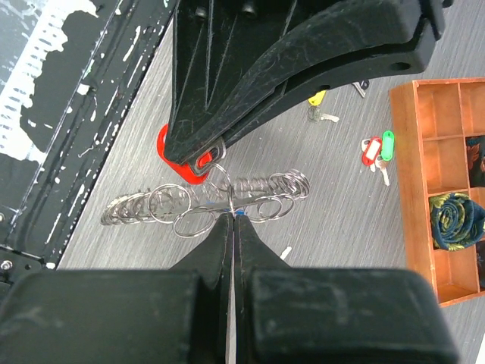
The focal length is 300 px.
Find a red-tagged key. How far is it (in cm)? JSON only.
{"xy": [374, 145], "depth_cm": 46.7}
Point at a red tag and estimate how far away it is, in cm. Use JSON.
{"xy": [184, 170], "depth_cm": 16.0}
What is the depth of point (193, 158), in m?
0.15
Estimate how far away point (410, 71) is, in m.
0.12
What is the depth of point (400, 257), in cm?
48.8
